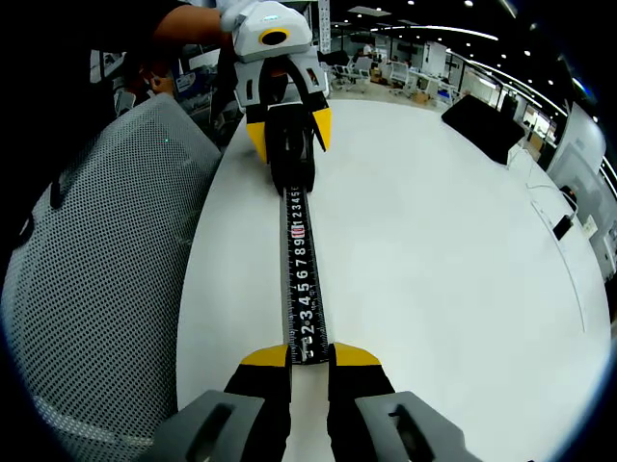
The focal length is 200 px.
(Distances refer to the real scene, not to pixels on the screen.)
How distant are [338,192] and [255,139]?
10.8cm

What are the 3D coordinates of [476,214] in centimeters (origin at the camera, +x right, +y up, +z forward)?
(21.0, 3.6, 19.4)

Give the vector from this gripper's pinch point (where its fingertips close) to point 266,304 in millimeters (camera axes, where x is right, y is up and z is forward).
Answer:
(-36, 17, 14)

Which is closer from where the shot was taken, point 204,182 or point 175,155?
point 175,155

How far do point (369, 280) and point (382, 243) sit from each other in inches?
1.54

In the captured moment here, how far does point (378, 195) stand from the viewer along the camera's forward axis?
0.677ft

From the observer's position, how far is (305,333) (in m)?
0.119

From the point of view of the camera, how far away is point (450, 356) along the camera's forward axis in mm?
108

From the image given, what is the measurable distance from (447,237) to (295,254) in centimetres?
15.1

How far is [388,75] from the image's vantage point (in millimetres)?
2510

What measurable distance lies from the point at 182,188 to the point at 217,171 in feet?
0.175

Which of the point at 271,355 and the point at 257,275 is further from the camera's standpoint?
the point at 257,275

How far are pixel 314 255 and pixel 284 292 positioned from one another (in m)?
0.036

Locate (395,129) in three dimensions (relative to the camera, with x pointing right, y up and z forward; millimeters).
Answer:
(165, 220, 327)

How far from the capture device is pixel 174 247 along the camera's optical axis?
7.15 inches

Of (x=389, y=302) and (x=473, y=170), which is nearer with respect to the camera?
(x=389, y=302)

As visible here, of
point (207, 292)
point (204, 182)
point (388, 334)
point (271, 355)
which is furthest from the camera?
point (204, 182)

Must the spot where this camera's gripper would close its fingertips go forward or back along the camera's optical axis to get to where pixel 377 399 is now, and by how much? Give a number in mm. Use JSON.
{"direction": "back", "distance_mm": 74}

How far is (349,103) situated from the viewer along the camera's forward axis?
42.6 centimetres

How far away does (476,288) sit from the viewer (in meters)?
0.139

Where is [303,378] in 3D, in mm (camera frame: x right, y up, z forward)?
(-5, -86, 108)

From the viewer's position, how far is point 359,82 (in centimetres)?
244.9

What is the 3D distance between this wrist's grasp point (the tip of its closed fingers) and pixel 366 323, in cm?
3.5

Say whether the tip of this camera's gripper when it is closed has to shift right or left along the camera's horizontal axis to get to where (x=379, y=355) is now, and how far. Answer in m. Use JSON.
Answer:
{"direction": "right", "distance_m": 0.042}

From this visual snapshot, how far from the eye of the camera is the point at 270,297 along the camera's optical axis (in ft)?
0.469

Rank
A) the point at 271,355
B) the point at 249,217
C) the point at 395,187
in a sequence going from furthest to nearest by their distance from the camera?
the point at 395,187 → the point at 249,217 → the point at 271,355

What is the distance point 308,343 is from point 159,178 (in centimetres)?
22.8
